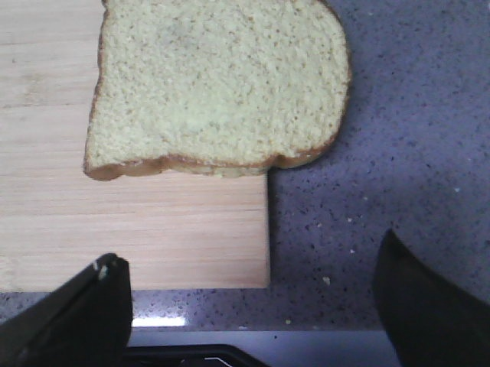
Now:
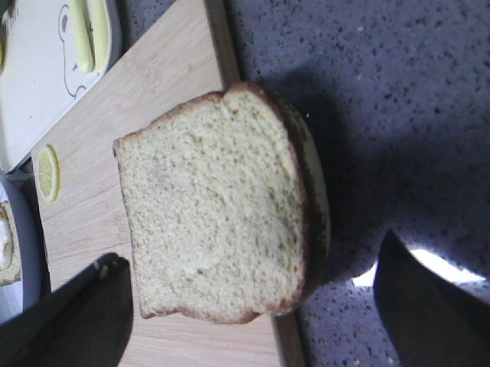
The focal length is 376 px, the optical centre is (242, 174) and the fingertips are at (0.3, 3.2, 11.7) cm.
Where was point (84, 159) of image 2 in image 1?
out of view
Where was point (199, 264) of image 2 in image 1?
[215, 117]
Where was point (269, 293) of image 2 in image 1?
[300, 142]
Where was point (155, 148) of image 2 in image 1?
[182, 11]
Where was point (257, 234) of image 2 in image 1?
[299, 97]
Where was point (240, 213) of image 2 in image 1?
[285, 80]
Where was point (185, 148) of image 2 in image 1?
[229, 20]
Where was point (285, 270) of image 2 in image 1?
[320, 125]
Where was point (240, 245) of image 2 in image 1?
[278, 104]
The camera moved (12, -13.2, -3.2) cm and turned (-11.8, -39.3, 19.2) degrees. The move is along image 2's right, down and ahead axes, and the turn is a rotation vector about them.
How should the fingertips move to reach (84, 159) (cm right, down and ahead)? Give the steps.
In image 1: out of view, so can't triangulate
Depth by eye: about 33.2 cm
Right of the camera: about -13.8 cm
Down from the camera: about -1.3 cm
From the fingertips = (right, down, depth) - fingertips = (-13.8, -1.3, 33.2) - (0.3, 3.2, 11.7) = (-14.1, -4.5, 21.5) cm
Is that point where the fingertips would close? no
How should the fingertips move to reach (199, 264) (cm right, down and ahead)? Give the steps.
In image 1: (215, 117)
Lens distortion: small
Corrected for the turn = (215, 117) rotated by (11.8, 39.3, -19.2) degrees = (468, -24)
Disparity in y = -24 - 264 = -288 px
Pixels from centre = -24 - 174 = -198 px
Depth = (focal length * move down - pixels from centre * move ahead) / disparity = (376 * (-13.2) - (-198) * (-3.2)) / (-288) = (-4963.2 - 633.6) / (-288) = -5596.8 / (-288) = 19.4 cm
Right of the camera = (x - centre x) * depth / focal length = (199 - 242) * 19.4 / 376 = -2.2 cm
Down from the camera = (y - centre y) * depth / focal length = (264 - 174) * 19.4 / 376 = 4.6 cm
From the fingertips = (right, down, depth) - fingertips = (-2.2, 4.6, 19.4) - (0.3, 3.2, 11.7) = (-2.5, 1.4, 7.7) cm
Is that point where the fingertips would close? no
